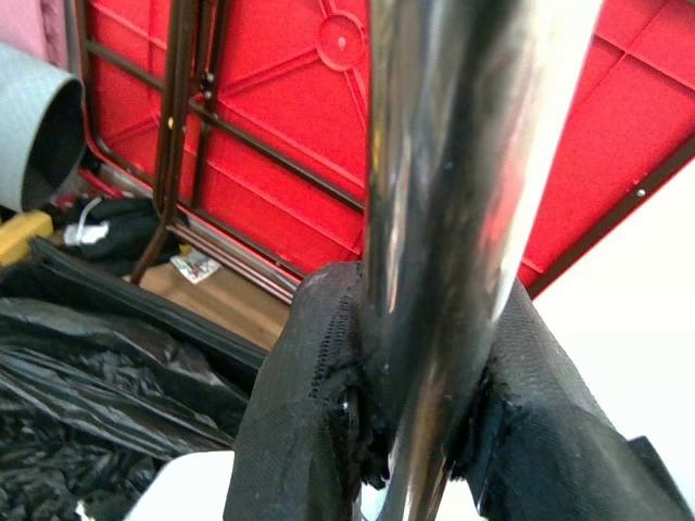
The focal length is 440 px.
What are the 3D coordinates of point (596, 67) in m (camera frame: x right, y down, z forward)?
(0.282, -0.210, 0.495)

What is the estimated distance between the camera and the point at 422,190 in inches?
2.37

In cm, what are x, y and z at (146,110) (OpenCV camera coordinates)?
(-37.0, -26.6, 81.3)

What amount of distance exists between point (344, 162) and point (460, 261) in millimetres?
656

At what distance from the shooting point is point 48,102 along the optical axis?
2.418ft

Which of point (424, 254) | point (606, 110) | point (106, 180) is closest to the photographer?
point (424, 254)

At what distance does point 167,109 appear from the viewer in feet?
2.291

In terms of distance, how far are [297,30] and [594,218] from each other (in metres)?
0.483

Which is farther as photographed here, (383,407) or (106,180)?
(106,180)

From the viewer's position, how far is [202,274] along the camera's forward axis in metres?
1.065

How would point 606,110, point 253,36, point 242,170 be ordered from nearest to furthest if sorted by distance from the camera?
point 606,110
point 253,36
point 242,170

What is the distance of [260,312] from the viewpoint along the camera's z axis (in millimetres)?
1045

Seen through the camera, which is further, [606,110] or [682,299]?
[682,299]

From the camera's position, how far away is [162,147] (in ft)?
2.463

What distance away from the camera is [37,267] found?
611 millimetres

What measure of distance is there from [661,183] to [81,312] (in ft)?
2.480

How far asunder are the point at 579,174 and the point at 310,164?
399 millimetres

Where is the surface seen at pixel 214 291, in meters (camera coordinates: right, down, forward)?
(-0.314, 0.088, 1.050)

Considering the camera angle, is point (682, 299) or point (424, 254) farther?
point (682, 299)

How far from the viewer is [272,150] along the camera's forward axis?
74.4cm

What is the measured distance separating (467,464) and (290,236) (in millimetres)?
785

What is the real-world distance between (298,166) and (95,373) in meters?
0.423

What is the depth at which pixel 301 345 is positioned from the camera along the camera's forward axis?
0.065 meters
